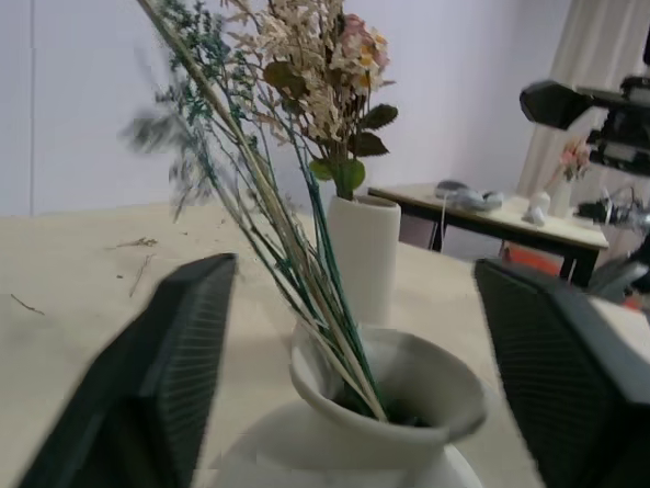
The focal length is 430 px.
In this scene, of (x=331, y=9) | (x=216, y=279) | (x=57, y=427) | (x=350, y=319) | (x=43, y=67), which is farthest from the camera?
(x=43, y=67)

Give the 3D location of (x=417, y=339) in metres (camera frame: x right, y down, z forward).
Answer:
(0.028, 0.029, 0.134)

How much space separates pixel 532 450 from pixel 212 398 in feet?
0.206

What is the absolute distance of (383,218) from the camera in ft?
1.133

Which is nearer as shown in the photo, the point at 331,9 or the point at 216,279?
the point at 216,279

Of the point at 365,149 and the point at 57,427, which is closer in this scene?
the point at 57,427

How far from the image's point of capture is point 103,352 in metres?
0.068

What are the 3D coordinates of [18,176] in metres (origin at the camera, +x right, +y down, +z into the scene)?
(-0.415, -0.092, 0.582)

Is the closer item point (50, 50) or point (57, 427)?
point (57, 427)

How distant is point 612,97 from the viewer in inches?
10.55

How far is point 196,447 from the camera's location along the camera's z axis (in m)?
0.079

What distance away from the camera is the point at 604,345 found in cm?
6.6

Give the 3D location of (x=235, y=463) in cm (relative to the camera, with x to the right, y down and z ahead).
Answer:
(-2.4, 5.9, 11.7)

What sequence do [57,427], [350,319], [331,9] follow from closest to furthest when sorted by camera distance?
[57,427] → [350,319] → [331,9]

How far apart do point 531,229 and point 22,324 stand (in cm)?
131.0

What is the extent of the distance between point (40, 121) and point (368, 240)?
50.9 cm

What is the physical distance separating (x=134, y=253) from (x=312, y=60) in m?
0.380

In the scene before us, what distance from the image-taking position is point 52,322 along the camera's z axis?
0.366 m

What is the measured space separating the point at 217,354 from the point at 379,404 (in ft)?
0.185

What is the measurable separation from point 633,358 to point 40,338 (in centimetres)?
39.3

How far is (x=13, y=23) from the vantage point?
1.734 feet

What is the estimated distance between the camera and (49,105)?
0.587m

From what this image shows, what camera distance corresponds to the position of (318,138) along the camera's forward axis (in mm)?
323
